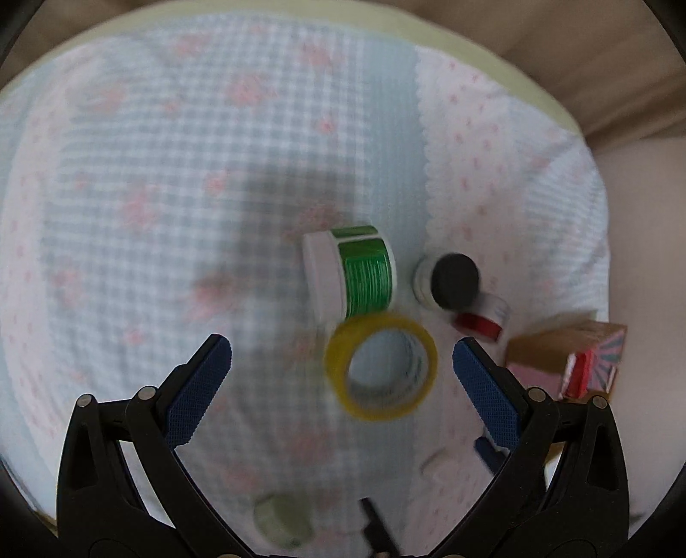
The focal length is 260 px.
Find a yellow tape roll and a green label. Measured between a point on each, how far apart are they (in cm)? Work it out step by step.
Yellow tape roll: pixel (389, 401), depth ≈ 20.8 cm
Green label: pixel (365, 260), depth ≈ 16.5 cm
Offset in the image plane ≈ 12.6 cm
Depth offset = 20.8 − 16.5 = 4.3 cm
Distance = √(offset in the image plane² + depth offset²) = √(12.6² + 4.3²) = 13.3 cm
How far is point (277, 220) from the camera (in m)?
0.202
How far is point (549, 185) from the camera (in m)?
0.314
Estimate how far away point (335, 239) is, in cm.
16.8
